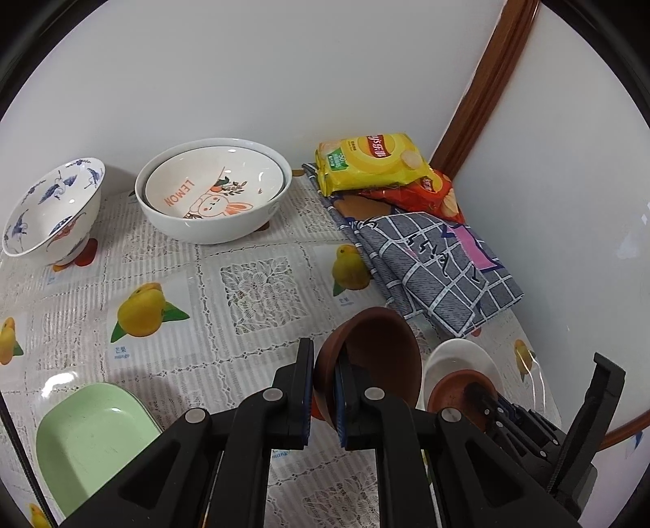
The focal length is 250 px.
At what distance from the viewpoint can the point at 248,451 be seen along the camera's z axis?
2.06 inches

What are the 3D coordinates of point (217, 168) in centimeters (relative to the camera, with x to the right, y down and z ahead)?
(-15.2, -16.7, 31.7)

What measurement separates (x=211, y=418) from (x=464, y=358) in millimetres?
247

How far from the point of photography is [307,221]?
340 millimetres

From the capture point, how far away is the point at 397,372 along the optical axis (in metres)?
0.136

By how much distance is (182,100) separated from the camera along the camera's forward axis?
0.234 m

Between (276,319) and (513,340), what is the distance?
1.256 feet

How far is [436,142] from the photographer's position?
49.7cm

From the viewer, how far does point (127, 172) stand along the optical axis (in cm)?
26.9

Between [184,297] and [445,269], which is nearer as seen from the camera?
[184,297]

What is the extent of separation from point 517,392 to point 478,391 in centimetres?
18.4

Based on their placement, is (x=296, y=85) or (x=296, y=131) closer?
(x=296, y=85)

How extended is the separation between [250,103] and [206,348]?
1.093 ft

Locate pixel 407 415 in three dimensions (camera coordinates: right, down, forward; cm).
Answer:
(2.6, 4.0, 6.5)

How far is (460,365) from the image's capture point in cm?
22.4

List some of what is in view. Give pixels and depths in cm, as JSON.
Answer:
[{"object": "tablecloth", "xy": [260, 288], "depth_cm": 25.9}]

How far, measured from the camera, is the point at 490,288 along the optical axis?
1.092 feet

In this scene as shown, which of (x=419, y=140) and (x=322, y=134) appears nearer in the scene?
(x=322, y=134)
